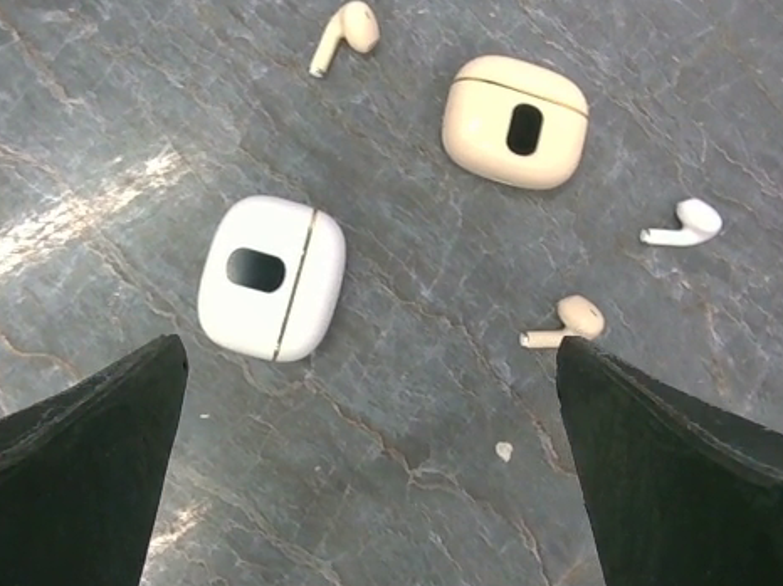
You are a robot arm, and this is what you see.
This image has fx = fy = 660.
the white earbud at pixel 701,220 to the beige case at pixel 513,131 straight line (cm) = 9
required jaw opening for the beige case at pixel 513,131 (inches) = 2
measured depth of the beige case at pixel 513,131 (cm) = 23
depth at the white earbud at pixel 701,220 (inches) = 10
